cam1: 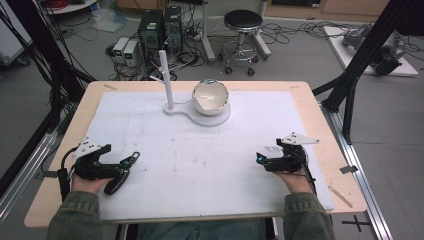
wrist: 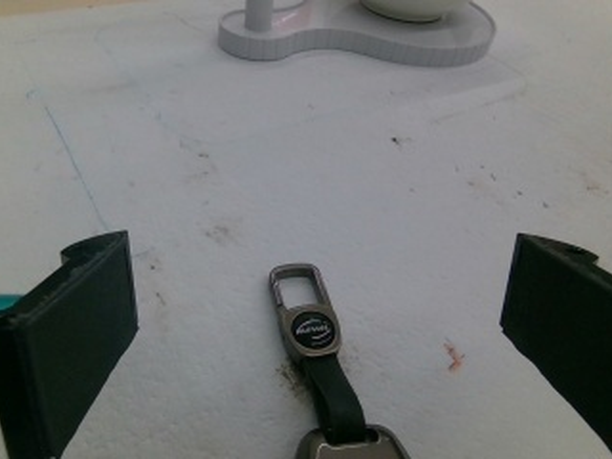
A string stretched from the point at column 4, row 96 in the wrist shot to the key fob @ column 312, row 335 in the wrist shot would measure 0.230 m.
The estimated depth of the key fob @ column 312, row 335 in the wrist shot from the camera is 0.149 m.
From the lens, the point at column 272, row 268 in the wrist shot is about 0.177 m away.
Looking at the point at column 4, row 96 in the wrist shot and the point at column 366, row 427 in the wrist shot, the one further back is the point at column 4, row 96 in the wrist shot.
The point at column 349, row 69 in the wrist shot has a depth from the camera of 0.316 m.
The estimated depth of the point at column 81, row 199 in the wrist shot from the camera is 0.186 m.
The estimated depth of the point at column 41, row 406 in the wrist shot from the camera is 0.059 m.
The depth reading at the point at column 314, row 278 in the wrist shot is 0.172 m.
